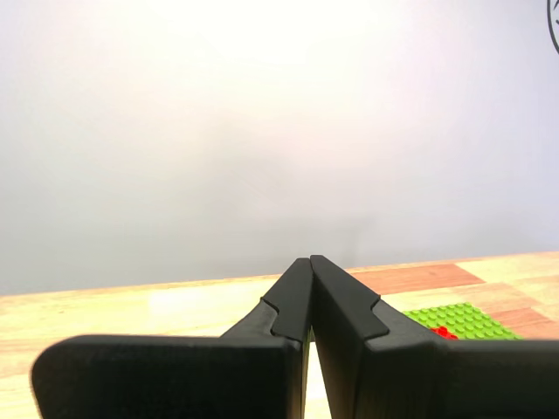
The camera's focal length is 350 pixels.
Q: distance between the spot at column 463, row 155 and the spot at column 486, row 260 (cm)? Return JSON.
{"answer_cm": 69.5}
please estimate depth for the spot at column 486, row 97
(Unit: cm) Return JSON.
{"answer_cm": 121.4}
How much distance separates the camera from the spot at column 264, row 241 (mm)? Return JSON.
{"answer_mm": 1117}
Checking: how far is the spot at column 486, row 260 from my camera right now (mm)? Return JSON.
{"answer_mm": 690}
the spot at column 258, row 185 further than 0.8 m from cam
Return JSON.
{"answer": true}
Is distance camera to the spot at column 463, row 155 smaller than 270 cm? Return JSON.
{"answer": true}
